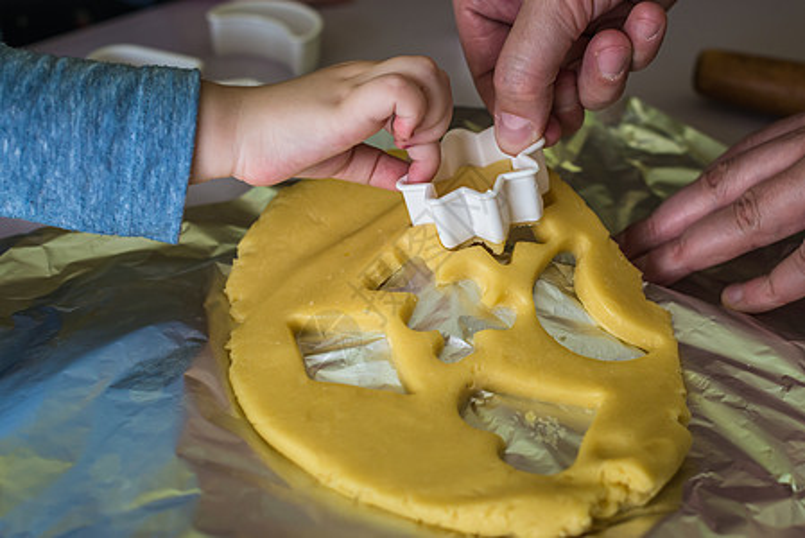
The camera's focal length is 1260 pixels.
How wide is the white cookie cutter at pixel (474, 203), so I know how far to open the claw?
a: 1 inch
b: 2 inches
b
What's the distance to the white cookie cutter at pixel (474, 203) from the camera position?
a: 159 inches
b: 38 inches
c: 78 inches
d: 19 inches
d
